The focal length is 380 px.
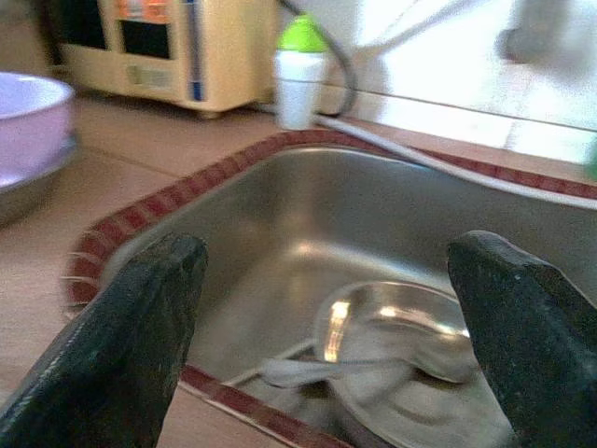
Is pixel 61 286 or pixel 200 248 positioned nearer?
pixel 200 248

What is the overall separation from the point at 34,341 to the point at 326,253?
0.33 metres

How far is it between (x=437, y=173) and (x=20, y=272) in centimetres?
35.4

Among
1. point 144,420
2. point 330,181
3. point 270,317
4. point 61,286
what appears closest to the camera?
point 144,420

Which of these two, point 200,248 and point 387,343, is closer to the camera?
point 200,248

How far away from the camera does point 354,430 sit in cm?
23.6

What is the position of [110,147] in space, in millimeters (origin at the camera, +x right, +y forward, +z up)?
(-171, 339, 64)

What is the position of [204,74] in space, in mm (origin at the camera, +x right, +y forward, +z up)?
(-94, 374, 144)

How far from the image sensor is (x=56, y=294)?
177 millimetres

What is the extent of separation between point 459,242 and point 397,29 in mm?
410

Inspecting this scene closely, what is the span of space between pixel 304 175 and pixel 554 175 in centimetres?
25.7

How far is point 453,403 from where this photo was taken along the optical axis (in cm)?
26.4

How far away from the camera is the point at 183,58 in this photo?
1.222 feet

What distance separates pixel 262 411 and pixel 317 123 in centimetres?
35.9

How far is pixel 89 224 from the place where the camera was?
0.759ft

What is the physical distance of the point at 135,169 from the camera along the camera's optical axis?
0.31 meters

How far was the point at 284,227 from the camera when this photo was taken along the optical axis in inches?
16.91

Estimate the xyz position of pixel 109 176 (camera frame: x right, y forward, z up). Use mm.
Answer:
(-147, 291, 32)

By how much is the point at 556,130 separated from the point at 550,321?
1.429 feet

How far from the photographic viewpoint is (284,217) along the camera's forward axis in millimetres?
424

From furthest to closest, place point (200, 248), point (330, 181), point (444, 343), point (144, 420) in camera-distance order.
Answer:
point (330, 181) > point (444, 343) > point (200, 248) > point (144, 420)

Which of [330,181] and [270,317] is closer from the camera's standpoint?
[270,317]

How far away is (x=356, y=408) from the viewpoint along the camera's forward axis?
0.24 m
